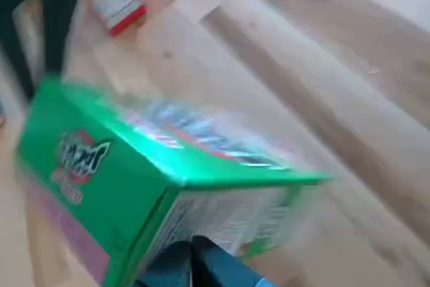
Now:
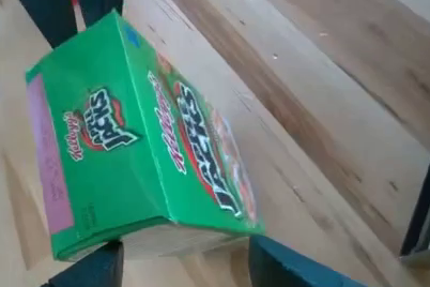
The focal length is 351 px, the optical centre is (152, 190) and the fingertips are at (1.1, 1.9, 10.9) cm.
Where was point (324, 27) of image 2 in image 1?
[374, 65]
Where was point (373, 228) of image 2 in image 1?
out of view
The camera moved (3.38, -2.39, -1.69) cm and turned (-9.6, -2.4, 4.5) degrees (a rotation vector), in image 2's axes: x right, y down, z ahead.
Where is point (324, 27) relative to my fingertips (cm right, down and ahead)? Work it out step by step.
In image 1: (374, 65)
Lens distortion: small
Corrected for the turn = (374, 65) rotated by (9.6, 2.4, -4.5) degrees = (401, -32)
Disparity in x = 401 - 324 = 77 px
Pixels from centre = 401 - 152 = 249 px
Depth = (focal length * move right - pixels from centre * move ahead) / disparity = (351 * 3.38 - 249 * (-1.69)) / 77 = (1186.38 - (-420.81)) / 77 = 1607.19 / 77 = 20.9 cm
Right of the camera: about 10.4 cm
Down from the camera: about -9.9 cm
Offset = (right, down, depth) - fingertips = (10.4, -9.9, 20.9) - (1.1, 1.9, 10.9) = (9.3, -11.8, 10.0) cm
Between the fingers? no
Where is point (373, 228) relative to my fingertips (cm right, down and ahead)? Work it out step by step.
In image 1: out of view, so can't triangulate
Estimated depth: about 17.5 cm
Right of the camera: about 11.2 cm
Down from the camera: about 1.9 cm
Offset = (right, down, depth) - fingertips = (11.2, 1.9, 17.5) - (1.1, 1.9, 10.9) = (10.1, 0.0, 6.6) cm
Between the fingers? no
